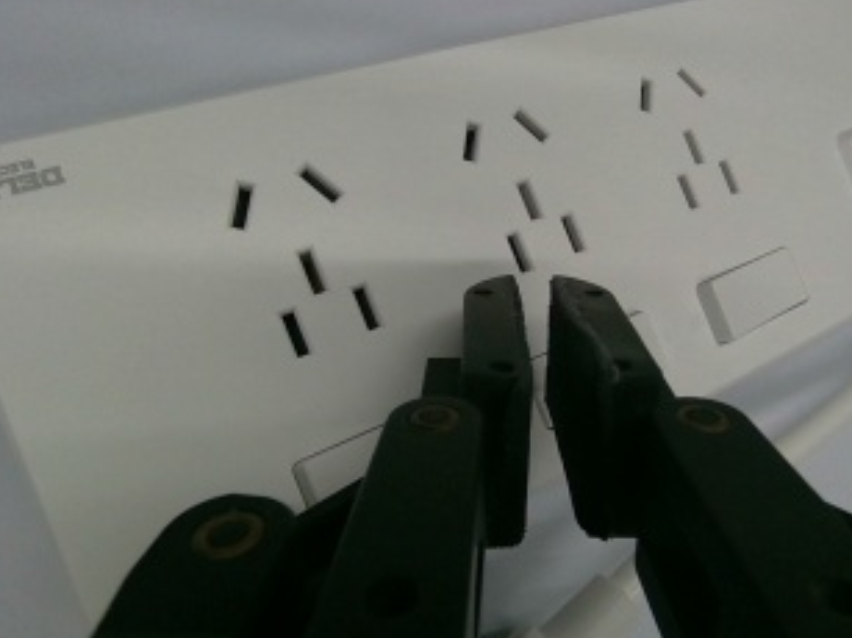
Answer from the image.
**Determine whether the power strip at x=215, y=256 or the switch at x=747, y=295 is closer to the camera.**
The power strip is closer.

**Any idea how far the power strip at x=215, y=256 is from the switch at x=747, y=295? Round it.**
Approximately 0.11 m.

